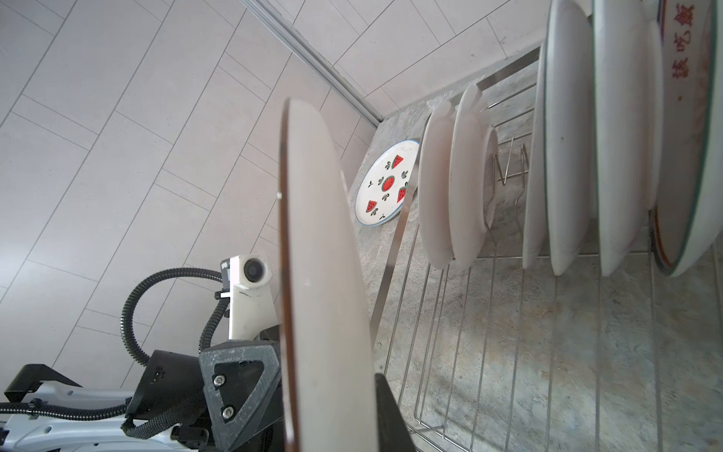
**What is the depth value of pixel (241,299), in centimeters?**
22.6

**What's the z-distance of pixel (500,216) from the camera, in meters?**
0.365

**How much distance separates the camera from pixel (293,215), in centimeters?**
6.0

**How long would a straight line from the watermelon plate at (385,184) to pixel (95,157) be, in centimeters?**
62.8

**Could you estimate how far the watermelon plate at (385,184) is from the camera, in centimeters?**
60.7

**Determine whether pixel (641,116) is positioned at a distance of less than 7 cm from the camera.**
Nope

